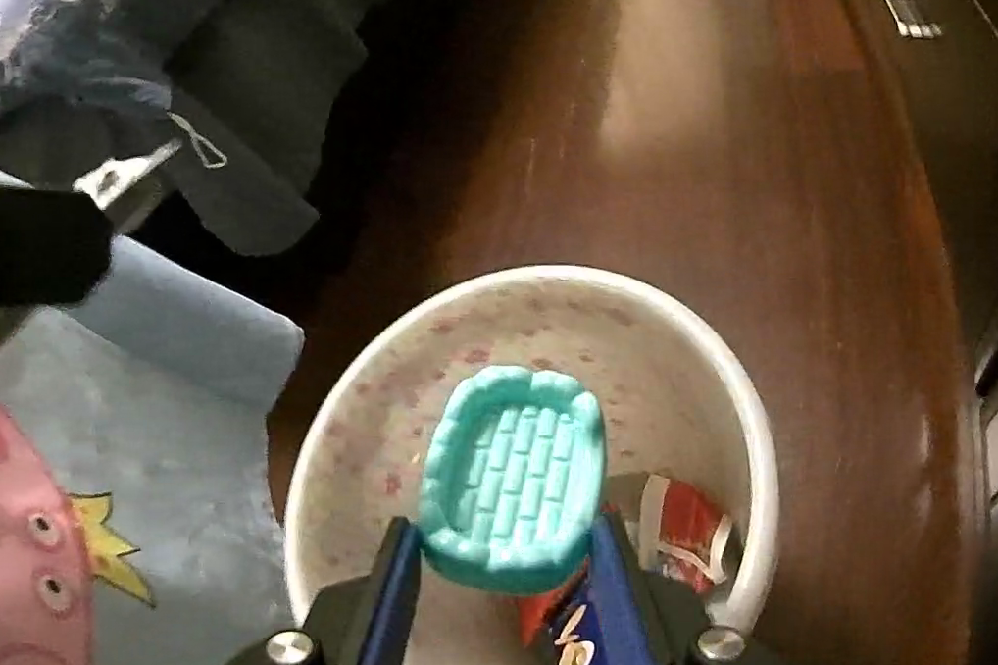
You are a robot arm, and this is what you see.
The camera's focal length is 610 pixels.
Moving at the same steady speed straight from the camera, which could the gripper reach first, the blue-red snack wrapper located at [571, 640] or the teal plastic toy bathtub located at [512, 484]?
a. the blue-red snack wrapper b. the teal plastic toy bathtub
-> b.
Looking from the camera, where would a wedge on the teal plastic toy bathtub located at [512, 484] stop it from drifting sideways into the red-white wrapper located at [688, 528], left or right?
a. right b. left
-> a.
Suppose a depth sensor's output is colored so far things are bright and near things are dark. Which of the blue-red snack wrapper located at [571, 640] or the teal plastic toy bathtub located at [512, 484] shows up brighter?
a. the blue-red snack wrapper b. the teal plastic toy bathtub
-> a.
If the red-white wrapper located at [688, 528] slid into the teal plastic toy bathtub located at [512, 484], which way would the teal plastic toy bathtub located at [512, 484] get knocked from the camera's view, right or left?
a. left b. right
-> a.
